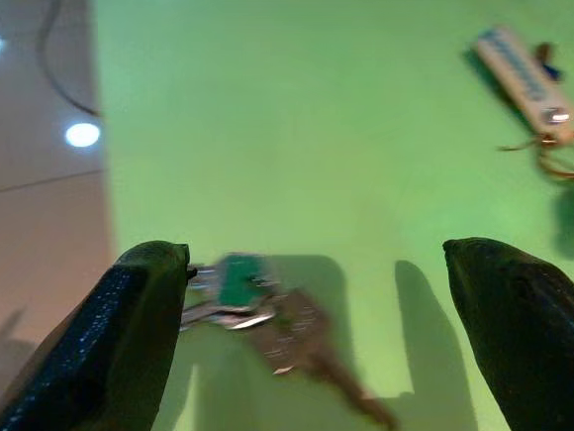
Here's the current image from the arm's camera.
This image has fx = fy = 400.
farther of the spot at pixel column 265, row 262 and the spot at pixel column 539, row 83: The spot at pixel column 539, row 83.
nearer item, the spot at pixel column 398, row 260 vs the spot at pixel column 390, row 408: The spot at pixel column 390, row 408.
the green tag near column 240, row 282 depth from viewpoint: 12.4 centimetres.
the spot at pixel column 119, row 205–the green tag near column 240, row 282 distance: 5.4 centimetres.
